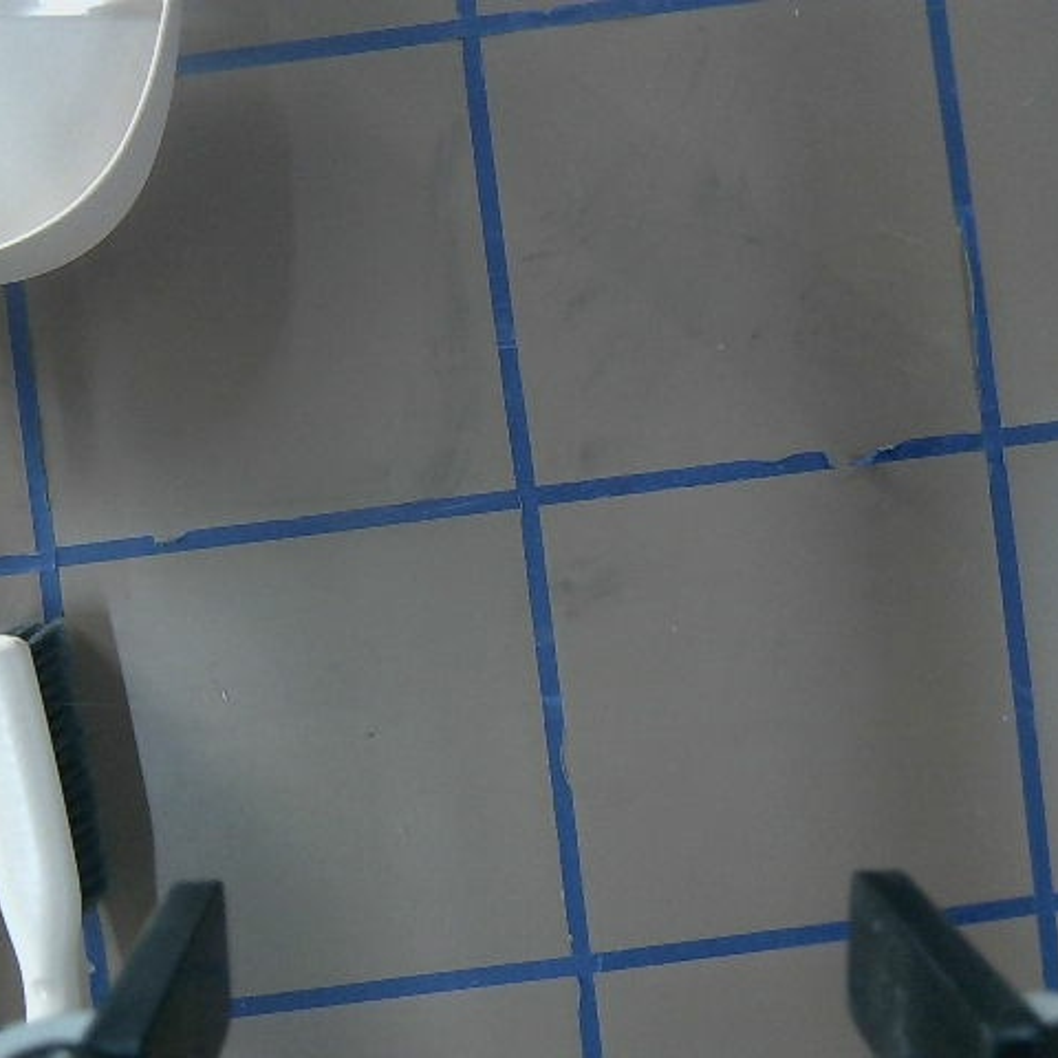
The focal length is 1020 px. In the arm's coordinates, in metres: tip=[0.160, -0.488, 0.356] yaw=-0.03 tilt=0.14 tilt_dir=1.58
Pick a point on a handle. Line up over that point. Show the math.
Handle: pixel (7, 748)
Spot straight below the gripper: (488, 679)
Offset right in the image ≈ -0.219 m
Offset up in the image ≈ -0.024 m
Image right, in the arm's axes = (cos(yaw), sin(yaw)) = (cos(-0.03), sin(-0.03)) = (1.000, -0.030)
Image up, in the arm's axes = (-sin(yaw), cos(yaw)) = (0.030, 1.000)
Move = offset right × image right + offset up × image up = -0.219 × (1.000, -0.030) + (-0.024) × (0.030, 1.000) = (-0.220, -0.017) m
Goal = tip + move = (0.160, -0.488) + (-0.220, -0.017) = (-0.060, -0.505) m
Distance to move = √((-0.220)² + (-0.017)²) = 0.221 m
Lined up already (within 0.02 m)? 0.221 ≥ 0.02, so no
